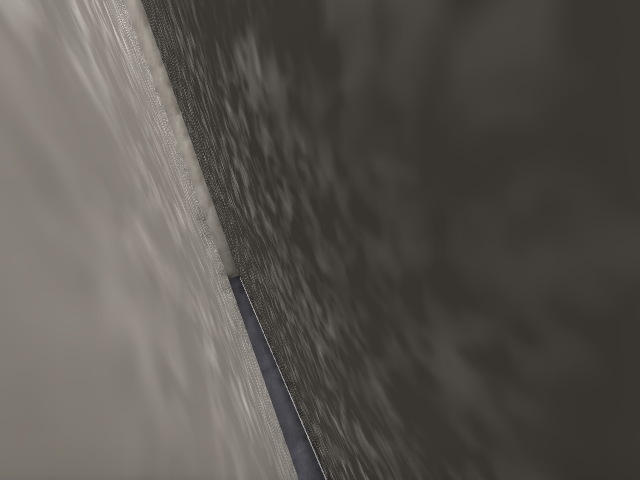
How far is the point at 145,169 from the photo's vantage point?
20.1cm

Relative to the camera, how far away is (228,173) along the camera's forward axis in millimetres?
676

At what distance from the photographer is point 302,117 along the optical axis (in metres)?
0.19

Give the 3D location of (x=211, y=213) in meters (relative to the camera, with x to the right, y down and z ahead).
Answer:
(-0.921, -0.225, 2.540)

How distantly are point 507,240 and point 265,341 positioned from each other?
2091 millimetres

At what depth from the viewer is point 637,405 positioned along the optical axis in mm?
68

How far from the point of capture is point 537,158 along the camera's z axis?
0.228ft

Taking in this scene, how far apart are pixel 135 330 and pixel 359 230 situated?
4.59 inches

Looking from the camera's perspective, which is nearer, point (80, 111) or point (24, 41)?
point (24, 41)

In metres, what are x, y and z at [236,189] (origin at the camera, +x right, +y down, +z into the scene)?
(-0.179, -0.108, 0.640)

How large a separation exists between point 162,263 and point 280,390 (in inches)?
68.20

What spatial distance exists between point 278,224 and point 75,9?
0.24 meters

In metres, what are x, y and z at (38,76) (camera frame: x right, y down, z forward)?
(-0.073, -0.042, 0.078)

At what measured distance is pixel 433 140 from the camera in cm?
9.6

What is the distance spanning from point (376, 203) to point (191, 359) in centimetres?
10.8

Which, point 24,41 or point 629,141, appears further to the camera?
point 24,41

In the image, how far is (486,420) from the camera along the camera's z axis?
0.12m

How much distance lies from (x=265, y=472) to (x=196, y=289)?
158 mm

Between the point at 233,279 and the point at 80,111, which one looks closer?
the point at 80,111

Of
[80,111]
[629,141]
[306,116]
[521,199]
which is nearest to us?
[629,141]

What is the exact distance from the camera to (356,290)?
202 mm

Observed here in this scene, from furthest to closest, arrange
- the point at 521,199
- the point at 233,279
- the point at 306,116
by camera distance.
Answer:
the point at 233,279
the point at 306,116
the point at 521,199

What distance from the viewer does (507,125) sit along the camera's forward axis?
0.240 feet
